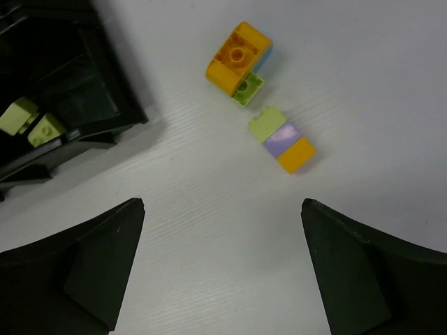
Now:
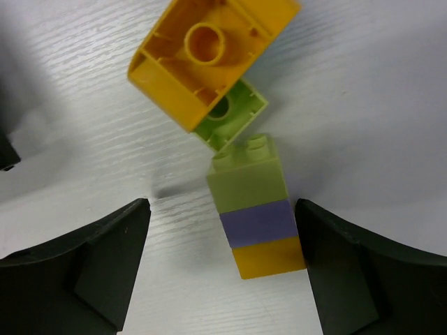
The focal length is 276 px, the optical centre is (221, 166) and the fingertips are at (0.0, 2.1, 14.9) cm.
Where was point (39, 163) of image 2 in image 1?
[148, 134]
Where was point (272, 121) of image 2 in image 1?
[270, 97]
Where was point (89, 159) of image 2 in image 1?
[176, 130]
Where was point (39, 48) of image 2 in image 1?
[157, 76]
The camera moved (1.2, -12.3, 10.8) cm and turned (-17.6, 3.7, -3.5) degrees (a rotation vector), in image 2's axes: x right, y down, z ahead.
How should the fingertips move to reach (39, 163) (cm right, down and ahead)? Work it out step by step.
In image 1: (148, 134)
Lens distortion: small
With the camera's turn undone = (148, 134) rotated by (17.6, -3.7, 3.5) degrees = (126, 34)
Disparity in y = 34 - 163 = -129 px
Pixels from centre = 34 - 166 = -132 px
Depth = (focal length * move down - pixels from centre * move ahead) / disparity = (276 * (-12.3) - (-132) * 10.8) / (-129) = (-3394.8 - (-1425.6)) / (-129) = -1969.2 / (-129) = 15.3 cm
Right of the camera = (x - centre x) * depth / focal length = (39 - 221) * 15.3 / 276 = -10.1 cm
Down from the camera = (y - centre y) * depth / focal length = (163 - 166) * 15.3 / 276 = -0.2 cm
Offset = (right, down, depth) - fingertips = (-10.1, -0.2, 15.3) - (0.0, 2.1, 14.9) = (-10.1, -2.3, 0.4) cm
Between the fingers? no
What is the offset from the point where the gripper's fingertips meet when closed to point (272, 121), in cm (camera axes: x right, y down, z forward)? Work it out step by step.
In image 1: (270, 97)
Lens distortion: small
With the camera's turn undone = (270, 97) rotated by (17.6, -3.7, 3.5) degrees = (265, 1)
Disparity in y = 1 - 121 = -120 px
Pixels from centre = 1 - 166 = -165 px
Depth = (focal length * move down - pixels from centre * move ahead) / disparity = (276 * (-12.3) - (-165) * 10.8) / (-120) = (-3394.8 - (-1782)) / (-120) = -1612.8 / (-120) = 13.4 cm
Right of the camera = (x - centre x) * depth / focal length = (272 - 221) * 13.4 / 276 = 2.5 cm
Down from the camera = (y - centre y) * depth / focal length = (121 - 166) * 13.4 / 276 = -2.2 cm
Offset = (right, down, depth) - fingertips = (2.5, -2.2, 13.4) - (0.0, 2.1, 14.9) = (2.5, -4.3, -1.5) cm
Between the fingers? no
